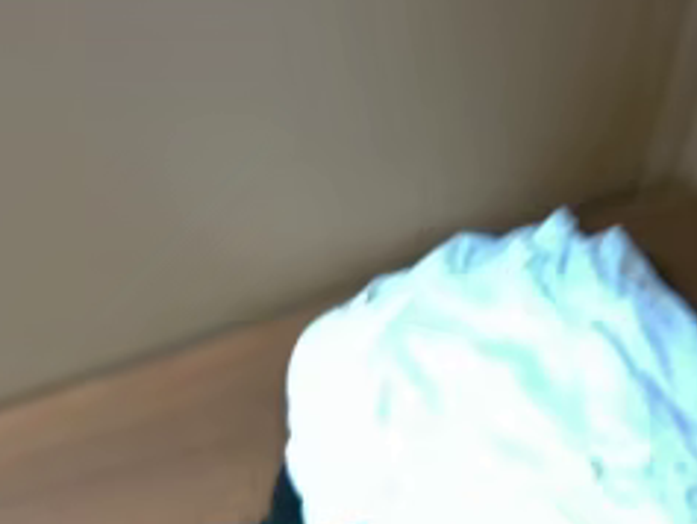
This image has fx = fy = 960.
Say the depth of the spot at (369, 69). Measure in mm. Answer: 686
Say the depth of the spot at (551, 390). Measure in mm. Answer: 723
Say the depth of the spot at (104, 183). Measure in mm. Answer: 667
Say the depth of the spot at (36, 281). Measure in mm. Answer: 707
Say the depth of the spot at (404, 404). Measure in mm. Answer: 724
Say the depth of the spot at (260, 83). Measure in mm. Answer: 658
